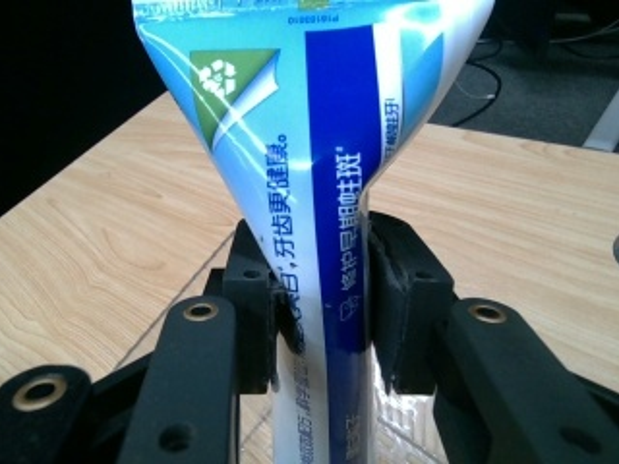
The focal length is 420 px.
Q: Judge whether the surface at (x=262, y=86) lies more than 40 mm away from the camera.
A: Yes
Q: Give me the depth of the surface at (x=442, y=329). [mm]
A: 77 mm
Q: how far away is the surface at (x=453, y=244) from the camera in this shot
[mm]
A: 289 mm
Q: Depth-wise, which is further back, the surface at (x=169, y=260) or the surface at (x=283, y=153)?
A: The surface at (x=169, y=260)
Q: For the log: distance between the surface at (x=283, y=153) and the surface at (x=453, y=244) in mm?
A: 239 mm
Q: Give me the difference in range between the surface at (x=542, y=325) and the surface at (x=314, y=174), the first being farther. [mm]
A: 164 mm
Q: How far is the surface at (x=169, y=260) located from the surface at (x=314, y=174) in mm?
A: 290 mm
